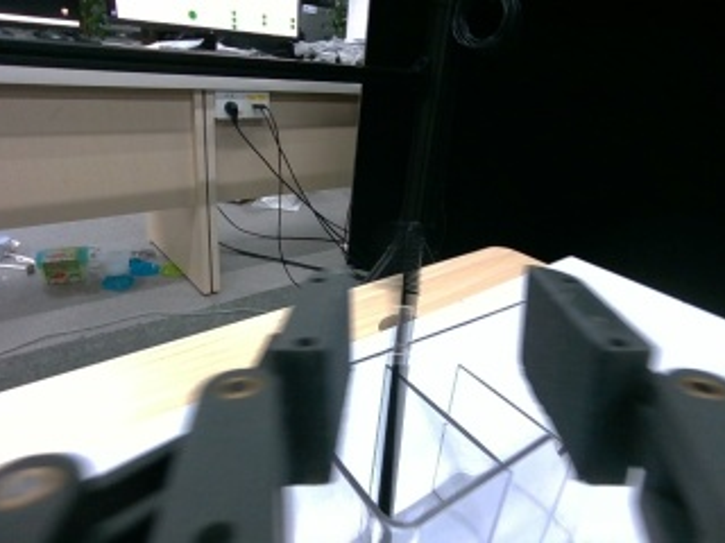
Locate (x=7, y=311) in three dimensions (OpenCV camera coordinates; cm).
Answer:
(-108.4, 12.2, 158.4)

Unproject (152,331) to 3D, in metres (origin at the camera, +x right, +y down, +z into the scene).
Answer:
(-0.631, 0.182, 1.536)

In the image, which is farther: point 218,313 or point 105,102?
point 218,313

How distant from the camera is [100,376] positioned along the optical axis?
34.0cm

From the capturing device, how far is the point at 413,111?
1323 mm

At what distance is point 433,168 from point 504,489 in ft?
4.128

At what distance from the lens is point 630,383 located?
0.227 ft

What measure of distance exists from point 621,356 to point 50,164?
1499 mm

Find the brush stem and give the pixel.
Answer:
(395, 408)

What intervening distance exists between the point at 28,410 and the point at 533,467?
301mm

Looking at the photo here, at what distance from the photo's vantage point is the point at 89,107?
4.219 feet

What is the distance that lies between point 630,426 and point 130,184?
1537 millimetres

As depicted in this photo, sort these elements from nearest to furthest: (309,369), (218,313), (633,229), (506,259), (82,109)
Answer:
(309,369) < (506,259) < (633,229) < (82,109) < (218,313)

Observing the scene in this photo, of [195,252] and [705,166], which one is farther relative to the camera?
[195,252]

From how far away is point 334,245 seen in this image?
2.174 metres

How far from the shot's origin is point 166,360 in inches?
14.19

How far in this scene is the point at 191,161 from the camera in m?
1.489

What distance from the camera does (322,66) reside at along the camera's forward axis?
109.5 cm
